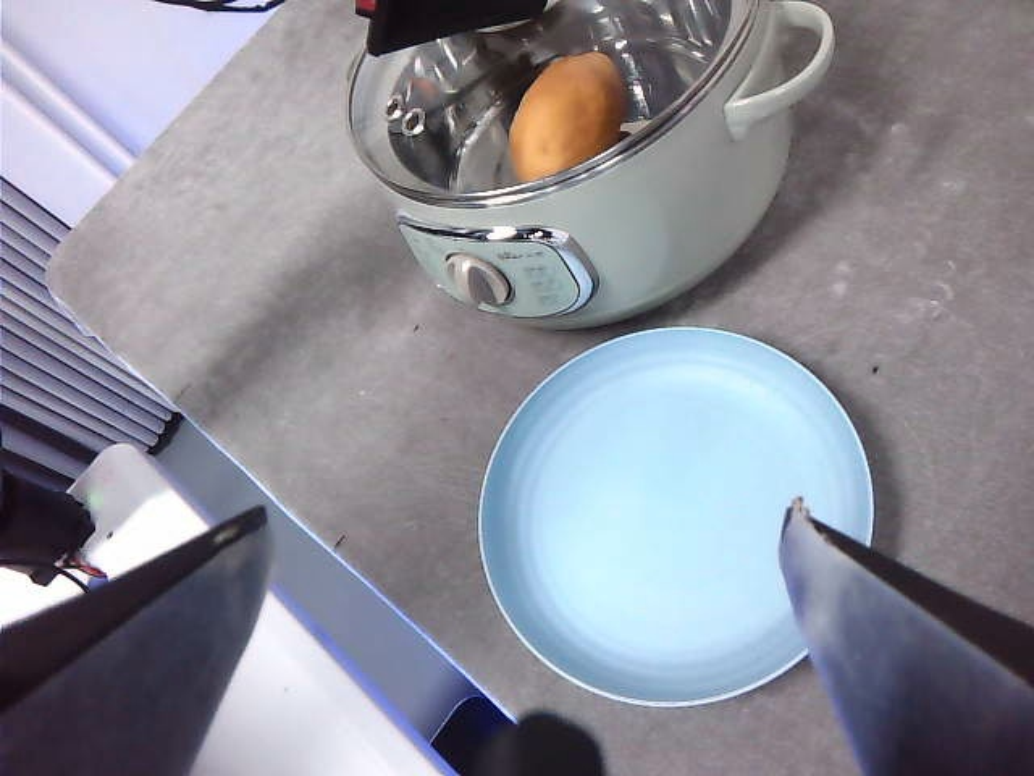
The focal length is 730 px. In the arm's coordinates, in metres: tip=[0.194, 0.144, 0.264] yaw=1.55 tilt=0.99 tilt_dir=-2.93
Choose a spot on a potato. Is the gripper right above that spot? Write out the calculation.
Potato: pixel (566, 113)
Going straight down, the gripper lands at: (704, 734)
Offset right in the picture ≈ -0.026 m
Offset up in the picture ≈ 0.311 m
Picture right, in the arm's axes = (cos(yaw), sin(yaw)) = (cos(1.55), sin(1.55)) = (0.021, 1.000)
Picture up, in the arm's axes = (-sin(yaw), cos(yaw)) = (-1.000, 0.021)
Move = offset right × picture right + offset up × picture up = -0.026 × (0.021, 1.000) + 0.311 × (-1.000, 0.021) = (-0.312, -0.019) m
Goal = tip + move = (0.194, 0.144) + (-0.312, -0.019) = (-0.118, 0.125) m
Length of the move = √((-0.312)² + (-0.019)²) = 0.313 m
Lined up (within 0.02 m)? 0.313 ≥ 0.02, so no
